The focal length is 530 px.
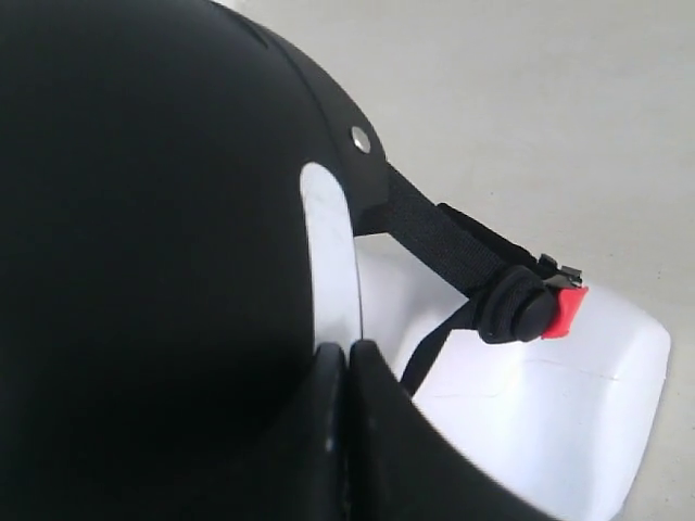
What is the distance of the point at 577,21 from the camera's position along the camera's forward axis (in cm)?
43.4

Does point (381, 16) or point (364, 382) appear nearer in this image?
point (364, 382)

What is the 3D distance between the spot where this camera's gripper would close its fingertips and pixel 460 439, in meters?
0.20

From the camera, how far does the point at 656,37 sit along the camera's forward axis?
0.38 meters

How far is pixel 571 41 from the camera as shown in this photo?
433 millimetres

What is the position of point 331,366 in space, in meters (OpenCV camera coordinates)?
(-0.003, 0.024, 0.102)

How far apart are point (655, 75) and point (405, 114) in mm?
260

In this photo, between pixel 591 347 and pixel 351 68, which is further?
pixel 351 68

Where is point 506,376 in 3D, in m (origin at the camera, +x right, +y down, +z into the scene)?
(0.087, 0.074, 0.290)

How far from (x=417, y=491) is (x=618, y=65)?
1.350ft

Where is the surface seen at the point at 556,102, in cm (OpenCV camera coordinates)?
(16.8, -10.9, 43.0)

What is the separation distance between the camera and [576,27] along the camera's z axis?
17.03 inches

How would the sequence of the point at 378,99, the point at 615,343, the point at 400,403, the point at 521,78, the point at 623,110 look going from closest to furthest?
the point at 400,403, the point at 615,343, the point at 623,110, the point at 521,78, the point at 378,99

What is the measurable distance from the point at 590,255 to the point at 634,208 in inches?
1.64

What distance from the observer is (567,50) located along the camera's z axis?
1.424ft

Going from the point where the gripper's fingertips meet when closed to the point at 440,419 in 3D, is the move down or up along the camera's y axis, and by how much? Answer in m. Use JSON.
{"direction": "down", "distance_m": 0.063}

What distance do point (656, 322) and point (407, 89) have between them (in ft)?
1.26

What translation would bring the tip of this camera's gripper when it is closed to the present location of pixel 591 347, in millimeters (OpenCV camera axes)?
(127, 24, 158)

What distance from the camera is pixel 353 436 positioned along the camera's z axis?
0.300 ft

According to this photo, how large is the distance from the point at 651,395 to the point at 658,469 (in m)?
0.06

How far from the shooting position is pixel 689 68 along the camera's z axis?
352 mm

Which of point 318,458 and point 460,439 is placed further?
point 460,439

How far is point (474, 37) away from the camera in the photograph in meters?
0.52

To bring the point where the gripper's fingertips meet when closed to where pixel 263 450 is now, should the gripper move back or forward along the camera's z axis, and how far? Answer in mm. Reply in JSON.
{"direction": "back", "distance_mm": 45}

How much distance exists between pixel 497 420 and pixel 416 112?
1.181 feet

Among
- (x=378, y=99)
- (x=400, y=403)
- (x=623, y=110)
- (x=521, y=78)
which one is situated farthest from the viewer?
(x=378, y=99)

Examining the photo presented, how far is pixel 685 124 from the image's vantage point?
0.35 m
